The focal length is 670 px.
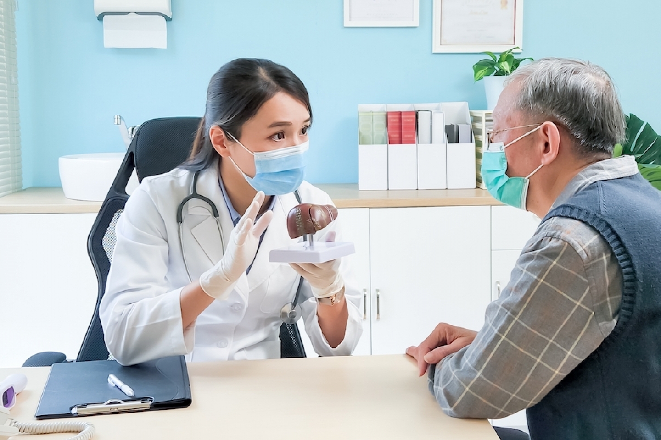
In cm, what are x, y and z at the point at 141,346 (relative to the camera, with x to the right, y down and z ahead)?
(-39, 26, 138)

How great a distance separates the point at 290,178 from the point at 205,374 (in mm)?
532

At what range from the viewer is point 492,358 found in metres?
1.08

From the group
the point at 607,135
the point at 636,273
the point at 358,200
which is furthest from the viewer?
the point at 358,200

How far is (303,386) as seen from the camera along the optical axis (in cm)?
125

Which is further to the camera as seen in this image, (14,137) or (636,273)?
(14,137)

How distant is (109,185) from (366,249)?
1.00m

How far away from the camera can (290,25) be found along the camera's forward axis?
291 cm

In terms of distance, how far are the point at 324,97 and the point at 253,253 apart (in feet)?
5.59

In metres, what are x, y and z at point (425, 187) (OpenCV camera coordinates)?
(0.39, -0.13, 2.77)

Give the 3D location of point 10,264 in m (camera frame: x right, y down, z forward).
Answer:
(-1.19, 0.17, 2.49)

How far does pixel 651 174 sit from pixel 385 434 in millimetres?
1859

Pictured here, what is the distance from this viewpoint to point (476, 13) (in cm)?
294

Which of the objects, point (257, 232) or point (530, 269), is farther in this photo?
point (257, 232)

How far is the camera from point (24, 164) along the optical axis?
2924mm

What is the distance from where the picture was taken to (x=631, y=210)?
1.06 m

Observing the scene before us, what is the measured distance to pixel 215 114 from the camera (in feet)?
5.37

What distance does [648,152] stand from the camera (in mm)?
2650

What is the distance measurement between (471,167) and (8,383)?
2010 mm

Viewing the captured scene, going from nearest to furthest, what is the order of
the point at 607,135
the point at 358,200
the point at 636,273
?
the point at 636,273
the point at 607,135
the point at 358,200

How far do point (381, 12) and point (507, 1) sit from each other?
0.56m

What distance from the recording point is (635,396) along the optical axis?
1040 mm
